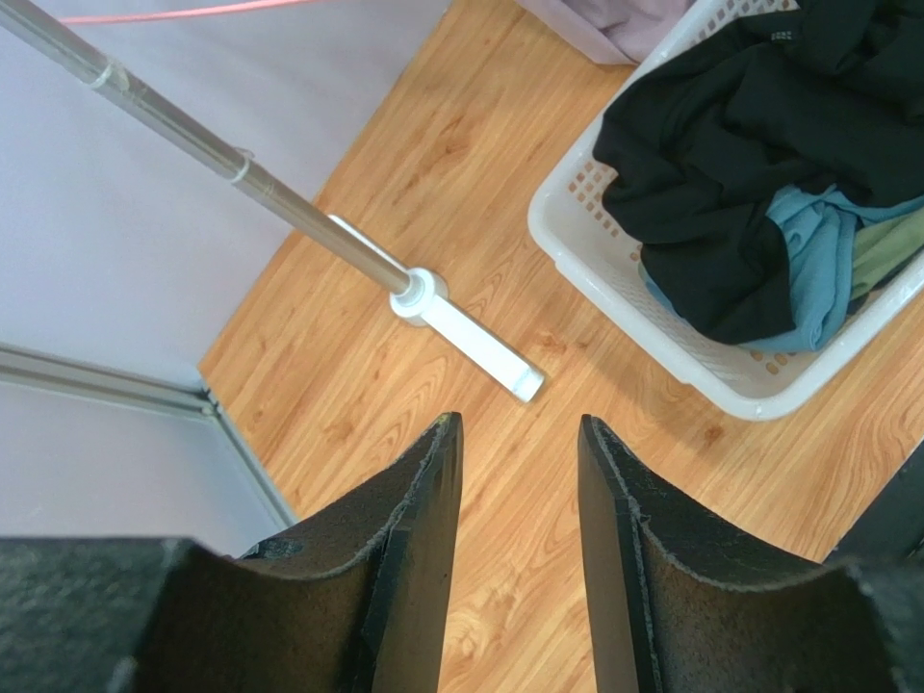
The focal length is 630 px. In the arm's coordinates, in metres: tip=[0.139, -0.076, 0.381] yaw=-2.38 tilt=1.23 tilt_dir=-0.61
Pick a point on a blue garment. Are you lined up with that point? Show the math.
Blue garment: at (820, 219)
Spot straight below the gripper: (763, 515)
Error right in the picture: about 0.068 m
Error up in the picture: about 0.180 m
Picture right, in the arm's axes = (cos(yaw), sin(yaw)) = (cos(-2.38), sin(-2.38)) = (-0.724, -0.690)
Picture up, in the arm's axes = (-sin(yaw), cos(yaw)) = (0.690, -0.724)
Move = error right * picture right + error up * picture up = 0.068 * (-0.724, -0.690) + 0.180 * (0.690, -0.724) = (0.075, -0.177) m
Target = tip + move = (0.139, -0.076) + (0.075, -0.177) = (0.214, -0.253) m
Distance to move = sqrt(0.075^2 + (-0.177)^2) = 0.192 m
Lined up (within 0.02 m)? 0.192 >= 0.02, so no
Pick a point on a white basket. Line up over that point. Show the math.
White basket: at (757, 383)
Spot straight below the gripper: (763, 515)
Error right in the picture: about 0.014 m
Error up in the picture: about 0.082 m
Picture right, in the arm's axes = (cos(yaw), sin(yaw)) = (cos(-2.38), sin(-2.38)) = (-0.724, -0.690)
Picture up, in the arm's axes = (-sin(yaw), cos(yaw)) = (0.690, -0.724)
Move = error right * picture right + error up * picture up = 0.014 * (-0.724, -0.690) + 0.082 * (0.690, -0.724) = (0.046, -0.069) m
Target = tip + move = (0.139, -0.076) + (0.046, -0.069) = (0.185, -0.145) m
Distance to move = sqrt(0.046^2 + (-0.069)^2) = 0.083 m
Lined up before the move (within 0.02 m)? 0.083 >= 0.02, so no
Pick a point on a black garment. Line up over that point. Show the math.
Black garment: at (881, 97)
Spot straight below the gripper: (763, 515)
Error right in the picture: about 0.109 m
Error up in the picture: about 0.225 m
Picture right, in the arm's axes = (cos(yaw), sin(yaw)) = (cos(-2.38), sin(-2.38)) = (-0.724, -0.690)
Picture up, in the arm's axes = (-sin(yaw), cos(yaw)) = (0.690, -0.724)
Move = error right * picture right + error up * picture up = 0.109 * (-0.724, -0.690) + 0.225 * (0.690, -0.724) = (0.076, -0.238) m
Target = tip + move = (0.139, -0.076) + (0.076, -0.238) = (0.215, -0.314) m
Distance to move = sqrt(0.076^2 + (-0.238)^2) = 0.250 m
Lined up before the move (within 0.02 m)? 0.250 >= 0.02, so no
